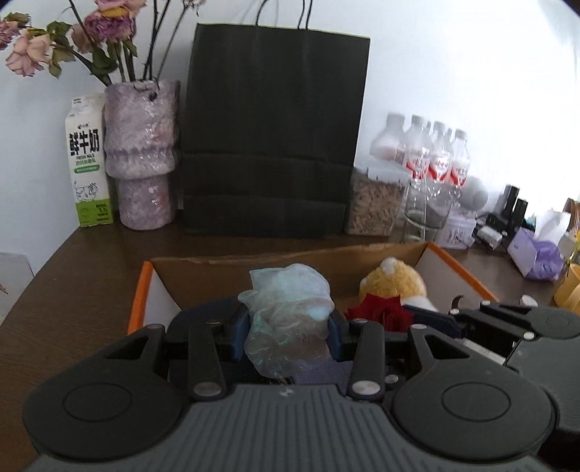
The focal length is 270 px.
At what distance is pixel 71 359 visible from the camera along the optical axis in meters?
0.185

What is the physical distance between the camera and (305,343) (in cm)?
12.5

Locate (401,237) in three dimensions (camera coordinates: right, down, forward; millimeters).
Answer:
(209, -9, 466)

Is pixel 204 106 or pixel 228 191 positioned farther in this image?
pixel 228 191

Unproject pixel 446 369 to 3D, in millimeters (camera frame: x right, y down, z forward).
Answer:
(44, 35, 59)

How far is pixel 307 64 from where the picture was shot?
12.52 inches

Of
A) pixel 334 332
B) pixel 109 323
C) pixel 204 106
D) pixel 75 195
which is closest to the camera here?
pixel 334 332

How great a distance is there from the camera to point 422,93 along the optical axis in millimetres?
440

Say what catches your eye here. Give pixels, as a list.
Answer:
- flowers (108, 25)

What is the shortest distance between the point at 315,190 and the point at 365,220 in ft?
0.359

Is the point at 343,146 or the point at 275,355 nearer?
the point at 275,355

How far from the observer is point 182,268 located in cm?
23.7

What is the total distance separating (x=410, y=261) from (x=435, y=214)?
0.631 feet

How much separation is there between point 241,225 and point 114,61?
0.333 meters

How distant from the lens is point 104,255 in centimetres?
33.8

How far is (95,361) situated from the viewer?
59 millimetres

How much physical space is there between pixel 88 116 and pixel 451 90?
0.698 m

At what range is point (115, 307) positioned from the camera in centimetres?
25.8
